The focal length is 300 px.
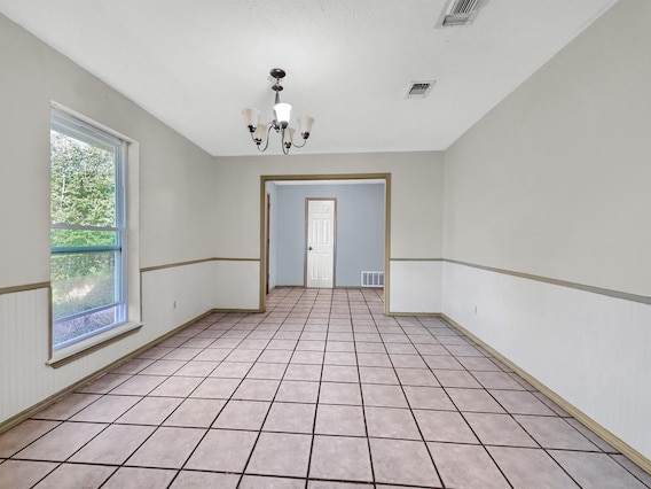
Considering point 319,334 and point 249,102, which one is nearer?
point 249,102

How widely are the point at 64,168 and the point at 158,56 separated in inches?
43.6

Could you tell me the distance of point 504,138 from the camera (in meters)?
2.94

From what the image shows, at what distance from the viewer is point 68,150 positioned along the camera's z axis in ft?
7.46

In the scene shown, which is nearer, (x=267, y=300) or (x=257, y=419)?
(x=257, y=419)

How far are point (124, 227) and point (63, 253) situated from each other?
0.69m

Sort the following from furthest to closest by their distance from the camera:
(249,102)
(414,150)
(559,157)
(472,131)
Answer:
(414,150)
(472,131)
(249,102)
(559,157)

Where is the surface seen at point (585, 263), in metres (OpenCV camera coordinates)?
(1.62, 0.12, 1.98)

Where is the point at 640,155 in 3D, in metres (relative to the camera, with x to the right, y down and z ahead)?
(1.61, -0.46, 1.64)

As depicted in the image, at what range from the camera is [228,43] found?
6.64ft

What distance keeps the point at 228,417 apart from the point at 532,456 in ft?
5.77

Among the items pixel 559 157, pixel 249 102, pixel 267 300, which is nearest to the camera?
pixel 559 157

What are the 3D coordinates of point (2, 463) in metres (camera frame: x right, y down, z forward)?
(-1.67, 1.13, 1.49)

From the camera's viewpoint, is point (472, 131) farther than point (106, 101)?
Yes

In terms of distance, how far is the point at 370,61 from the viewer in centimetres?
228

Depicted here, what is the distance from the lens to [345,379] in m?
2.53

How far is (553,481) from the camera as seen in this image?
1522mm

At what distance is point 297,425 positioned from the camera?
1.88 m

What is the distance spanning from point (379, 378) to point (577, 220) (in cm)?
181

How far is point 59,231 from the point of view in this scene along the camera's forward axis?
2.19 meters

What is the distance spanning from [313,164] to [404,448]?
3796 millimetres

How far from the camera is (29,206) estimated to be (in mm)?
1879

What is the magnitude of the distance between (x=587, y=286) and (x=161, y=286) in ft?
12.3
